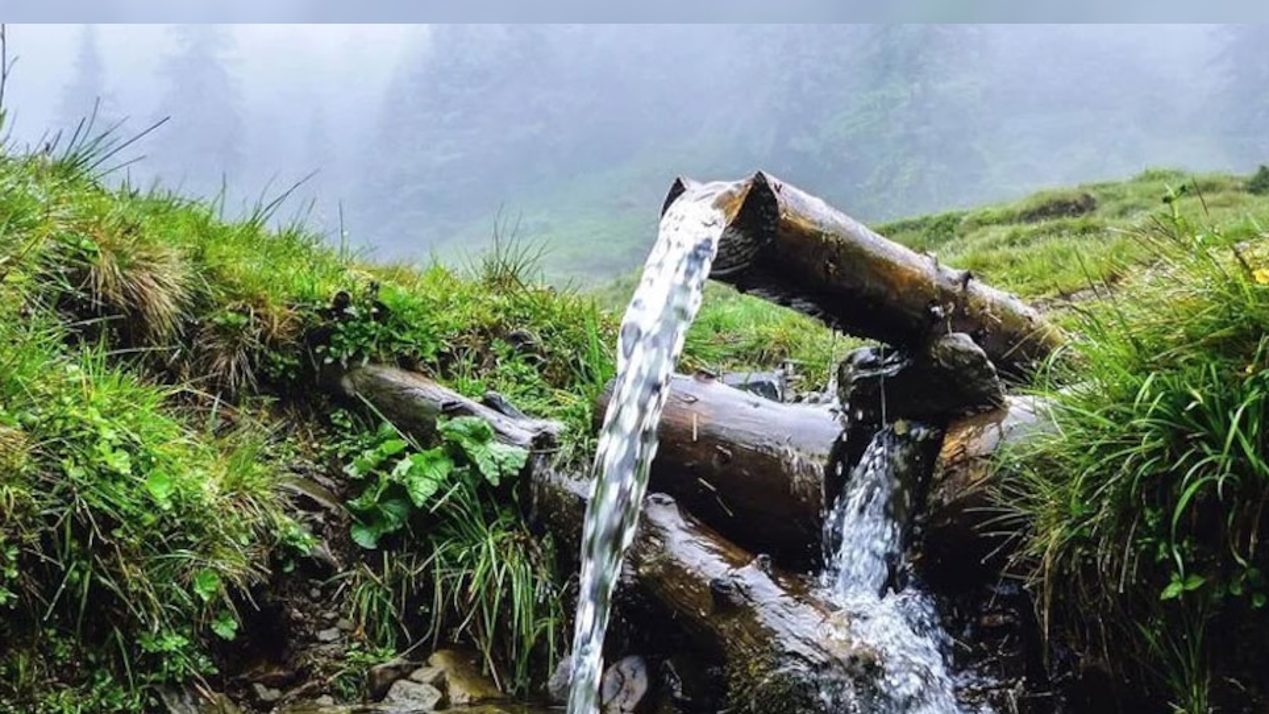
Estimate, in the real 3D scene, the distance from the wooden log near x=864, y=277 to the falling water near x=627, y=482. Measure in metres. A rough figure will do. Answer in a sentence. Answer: The vector from the wooden log near x=864, y=277 to the falling water near x=627, y=482 has a length of 0.3 metres.
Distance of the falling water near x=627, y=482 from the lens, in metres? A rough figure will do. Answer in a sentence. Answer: The distance from the camera to the falling water near x=627, y=482 is 1.6 metres.
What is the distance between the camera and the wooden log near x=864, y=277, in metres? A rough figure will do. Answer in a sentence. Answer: In this image, the depth of the wooden log near x=864, y=277 is roughly 1.5 metres.
